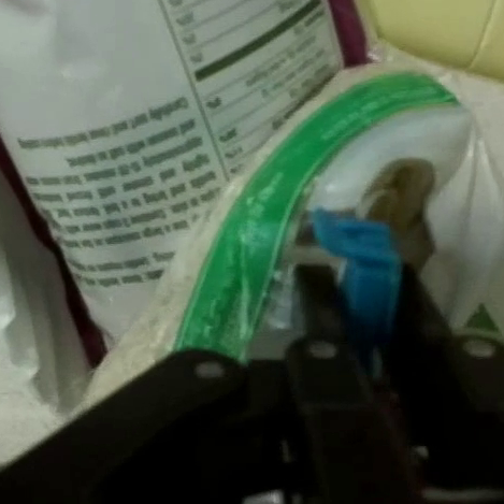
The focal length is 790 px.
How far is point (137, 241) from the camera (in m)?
0.208
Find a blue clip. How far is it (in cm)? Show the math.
Position in the image: (356, 240)
Edge pixels: (341, 284), (401, 262)
Span in pixels = sqrt((401 - 341)^2 + (284 - 262)^2) = 64 px
Physical span: about 1.2 cm
Depth = focal length * physical span / span in pixels = 790 * 1.2 / 64 = 14.8 cm
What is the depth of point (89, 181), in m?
0.202
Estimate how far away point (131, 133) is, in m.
0.192
